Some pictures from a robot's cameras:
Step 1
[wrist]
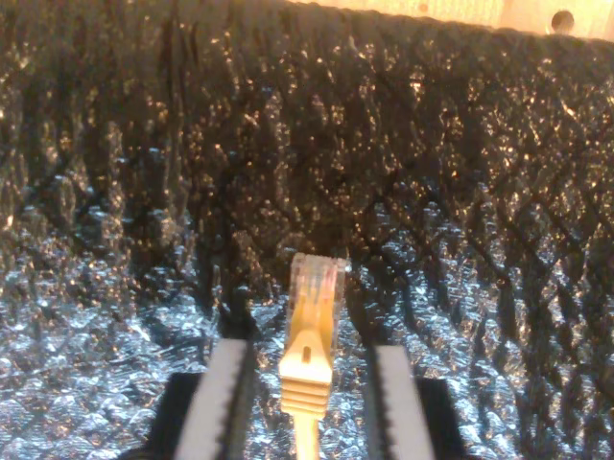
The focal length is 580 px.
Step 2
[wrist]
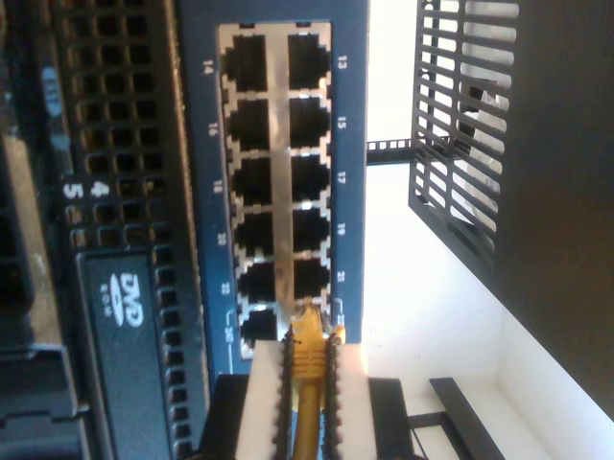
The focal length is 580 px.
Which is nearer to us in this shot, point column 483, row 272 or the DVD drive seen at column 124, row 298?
the DVD drive seen at column 124, row 298
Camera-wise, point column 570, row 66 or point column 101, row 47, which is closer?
point column 101, row 47
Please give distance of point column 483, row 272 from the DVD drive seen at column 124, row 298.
361 millimetres
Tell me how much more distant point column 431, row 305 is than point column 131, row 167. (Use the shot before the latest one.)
24 millimetres
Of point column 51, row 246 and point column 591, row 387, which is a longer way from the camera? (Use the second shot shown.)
point column 591, row 387
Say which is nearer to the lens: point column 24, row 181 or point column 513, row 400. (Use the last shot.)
point column 24, row 181
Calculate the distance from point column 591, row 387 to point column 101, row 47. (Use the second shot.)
308 millimetres
